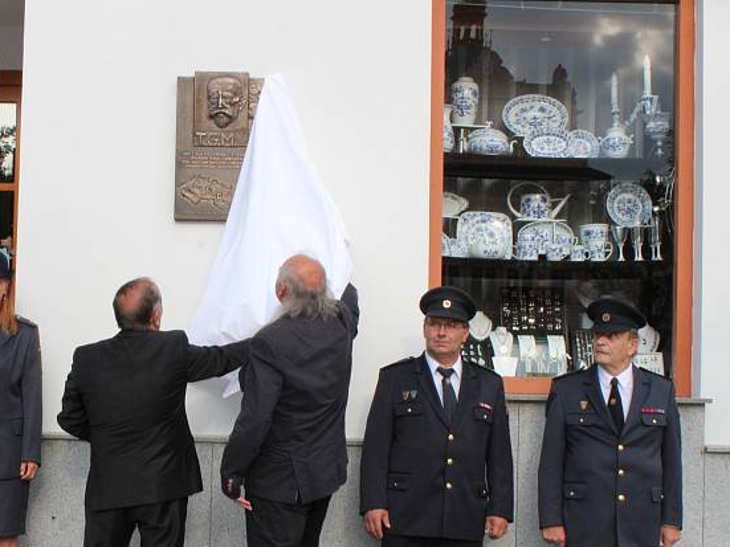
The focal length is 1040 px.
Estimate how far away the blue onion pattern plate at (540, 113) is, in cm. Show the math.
Edge pixels: (501, 118), (568, 110)
Actual size ~ 36.8 cm
Size in pixels = sqrt((568 - 501)**2 + (118 - 110)**2) = 67 px
Depth = focal length * actual size / size in pixels = 1040 * 36.8 / 67 = 571.2 cm
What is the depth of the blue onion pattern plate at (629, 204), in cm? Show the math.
Edge pixels: (605, 204), (652, 204)
Actual size ~ 25.2 cm
Size in pixels = 652 - 605 = 47 px
Depth = focal length * actual size / size in pixels = 1040 * 25.2 / 47 = 557.6 cm
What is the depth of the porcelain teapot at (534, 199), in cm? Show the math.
Edge pixels: (506, 195), (565, 206)
Actual size ~ 32.6 cm
Size in pixels = sqrt((565 - 506)**2 + (206 - 195)**2) = 60 px
Depth = focal length * actual size / size in pixels = 1040 * 32.6 / 60 = 565.1 cm
